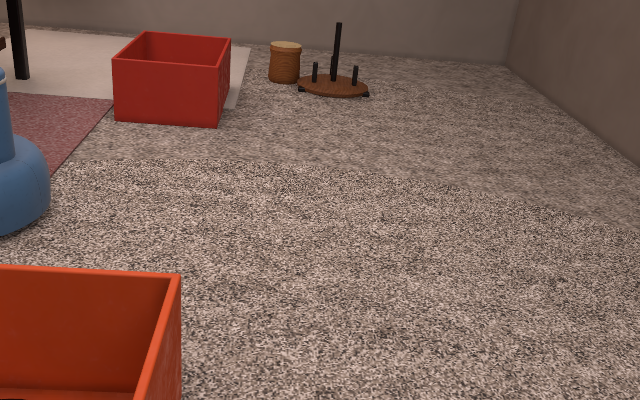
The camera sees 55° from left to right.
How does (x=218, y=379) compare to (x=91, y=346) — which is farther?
(x=218, y=379)

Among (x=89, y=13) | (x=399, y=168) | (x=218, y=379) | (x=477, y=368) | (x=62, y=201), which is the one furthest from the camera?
(x=89, y=13)

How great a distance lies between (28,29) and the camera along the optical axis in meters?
4.377

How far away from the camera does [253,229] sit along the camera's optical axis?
6.770ft

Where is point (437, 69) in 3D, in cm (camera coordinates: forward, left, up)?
(453.1, -87.1, 96.8)

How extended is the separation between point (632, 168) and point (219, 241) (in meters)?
2.120

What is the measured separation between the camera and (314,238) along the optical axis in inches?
80.60

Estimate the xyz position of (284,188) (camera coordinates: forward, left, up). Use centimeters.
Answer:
(238.4, 13.8, 4.5)

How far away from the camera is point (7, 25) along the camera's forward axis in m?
4.496

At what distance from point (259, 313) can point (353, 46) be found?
3.474m

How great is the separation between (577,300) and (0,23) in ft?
14.569

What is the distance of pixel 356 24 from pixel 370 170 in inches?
93.76

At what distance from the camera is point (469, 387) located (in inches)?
57.58

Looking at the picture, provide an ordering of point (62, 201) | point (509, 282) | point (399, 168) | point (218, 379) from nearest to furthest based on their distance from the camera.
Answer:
point (218, 379) < point (509, 282) < point (62, 201) < point (399, 168)

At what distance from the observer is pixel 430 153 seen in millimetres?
2895

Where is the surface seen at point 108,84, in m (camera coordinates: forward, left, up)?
(3.354, 1.161, 0.634)

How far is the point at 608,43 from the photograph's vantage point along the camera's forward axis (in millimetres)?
3346

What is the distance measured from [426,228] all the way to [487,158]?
88.1 centimetres

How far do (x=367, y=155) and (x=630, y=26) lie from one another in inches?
62.34

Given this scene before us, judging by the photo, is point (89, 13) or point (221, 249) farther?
point (89, 13)

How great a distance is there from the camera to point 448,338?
5.335ft

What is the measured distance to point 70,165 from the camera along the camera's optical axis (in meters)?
2.388
